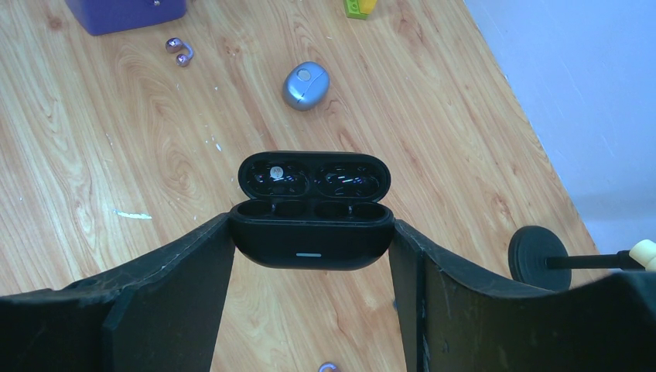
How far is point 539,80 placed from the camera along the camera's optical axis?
523 millimetres

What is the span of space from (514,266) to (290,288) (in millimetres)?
318

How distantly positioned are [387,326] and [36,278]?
0.339 meters

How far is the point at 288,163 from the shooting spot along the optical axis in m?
0.140

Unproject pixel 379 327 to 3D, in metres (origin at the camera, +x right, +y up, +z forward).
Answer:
(0.062, -0.161, 0.372)

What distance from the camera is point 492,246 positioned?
1.515 ft

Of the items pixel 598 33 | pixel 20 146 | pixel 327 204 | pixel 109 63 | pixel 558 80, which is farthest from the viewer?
pixel 558 80

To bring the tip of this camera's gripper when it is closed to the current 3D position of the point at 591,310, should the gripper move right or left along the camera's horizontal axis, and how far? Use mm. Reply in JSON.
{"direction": "right", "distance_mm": 39}

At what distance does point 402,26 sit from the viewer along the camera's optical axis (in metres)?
0.505

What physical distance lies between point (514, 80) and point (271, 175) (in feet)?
1.847

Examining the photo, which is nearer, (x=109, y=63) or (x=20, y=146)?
(x=20, y=146)

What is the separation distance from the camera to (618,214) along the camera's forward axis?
19.64 inches

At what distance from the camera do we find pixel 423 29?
1.709 ft

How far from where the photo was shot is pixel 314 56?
0.432 metres

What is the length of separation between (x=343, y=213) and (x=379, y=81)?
0.369m

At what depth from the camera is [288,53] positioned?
1.376ft

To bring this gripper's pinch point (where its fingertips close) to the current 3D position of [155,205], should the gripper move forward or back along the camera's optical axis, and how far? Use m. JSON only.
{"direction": "forward", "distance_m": 0.171}

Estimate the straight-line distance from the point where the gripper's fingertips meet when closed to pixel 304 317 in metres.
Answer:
0.231

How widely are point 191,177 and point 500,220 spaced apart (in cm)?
41.9

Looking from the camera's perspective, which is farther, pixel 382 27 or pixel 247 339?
pixel 382 27

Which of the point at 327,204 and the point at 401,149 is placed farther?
the point at 401,149

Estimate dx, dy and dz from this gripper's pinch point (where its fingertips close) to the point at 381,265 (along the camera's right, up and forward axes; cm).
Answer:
(7.3, -7.8, 24.3)

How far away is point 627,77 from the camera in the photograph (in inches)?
17.12

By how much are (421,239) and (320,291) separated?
26.7 centimetres

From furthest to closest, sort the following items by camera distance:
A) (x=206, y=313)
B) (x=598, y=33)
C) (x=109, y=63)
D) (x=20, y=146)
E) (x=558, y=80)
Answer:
(x=558, y=80)
(x=598, y=33)
(x=109, y=63)
(x=20, y=146)
(x=206, y=313)

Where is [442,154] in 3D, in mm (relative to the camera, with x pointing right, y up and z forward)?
(166, 42, 469)

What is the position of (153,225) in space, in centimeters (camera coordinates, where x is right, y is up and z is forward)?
(-16.3, -3.9, 31.5)
